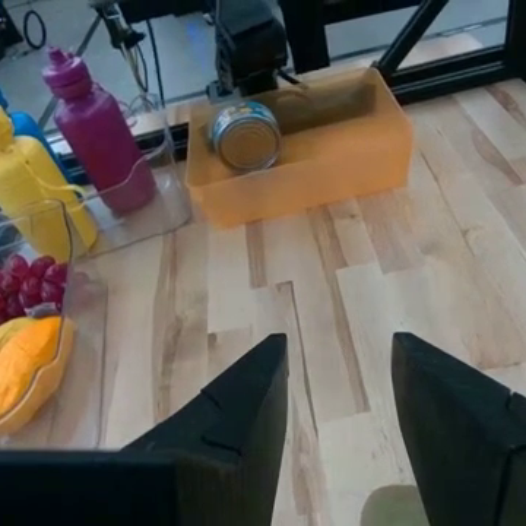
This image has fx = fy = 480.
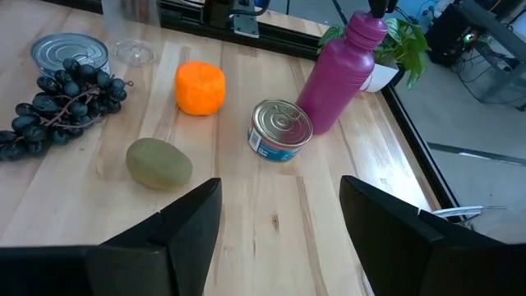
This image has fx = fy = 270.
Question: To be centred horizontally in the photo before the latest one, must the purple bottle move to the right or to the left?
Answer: right

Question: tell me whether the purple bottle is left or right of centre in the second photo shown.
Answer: right

